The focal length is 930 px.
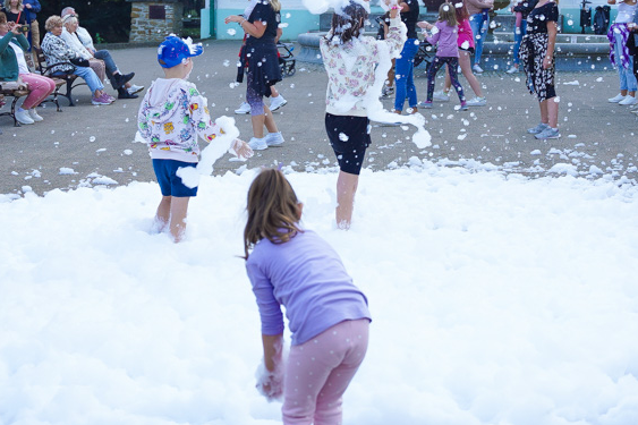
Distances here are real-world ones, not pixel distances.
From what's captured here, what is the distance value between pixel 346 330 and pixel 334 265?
0.86ft

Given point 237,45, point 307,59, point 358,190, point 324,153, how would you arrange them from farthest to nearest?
point 237,45, point 307,59, point 324,153, point 358,190

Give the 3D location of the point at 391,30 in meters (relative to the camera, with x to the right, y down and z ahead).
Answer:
(0.56, -1.41, 7.16)

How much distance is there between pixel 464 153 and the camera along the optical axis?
1041 centimetres

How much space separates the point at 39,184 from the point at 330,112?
139 inches

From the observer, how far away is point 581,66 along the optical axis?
65.8ft

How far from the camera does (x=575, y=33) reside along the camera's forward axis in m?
28.3

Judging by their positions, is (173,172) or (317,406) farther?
(173,172)

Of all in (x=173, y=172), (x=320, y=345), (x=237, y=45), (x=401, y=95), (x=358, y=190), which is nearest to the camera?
(x=320, y=345)

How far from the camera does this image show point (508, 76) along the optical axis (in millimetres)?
19054

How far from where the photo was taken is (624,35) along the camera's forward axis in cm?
1352

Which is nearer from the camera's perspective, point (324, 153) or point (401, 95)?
point (324, 153)

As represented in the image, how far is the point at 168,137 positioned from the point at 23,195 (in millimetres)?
2667

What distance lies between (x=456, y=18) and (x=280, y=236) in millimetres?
11122

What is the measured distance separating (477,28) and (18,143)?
37.8 feet

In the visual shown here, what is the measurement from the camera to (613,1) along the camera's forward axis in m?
13.7

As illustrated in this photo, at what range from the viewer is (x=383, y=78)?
7.18 metres

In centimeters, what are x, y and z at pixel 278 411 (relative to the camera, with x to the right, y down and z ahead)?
(-18, 89, 422)

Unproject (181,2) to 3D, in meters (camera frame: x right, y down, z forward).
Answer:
(-4.79, -7.33, 32.36)

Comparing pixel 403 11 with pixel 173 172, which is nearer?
pixel 173 172

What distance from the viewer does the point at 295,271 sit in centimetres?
340

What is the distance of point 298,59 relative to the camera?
23.7 metres

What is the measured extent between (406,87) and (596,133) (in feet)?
9.28
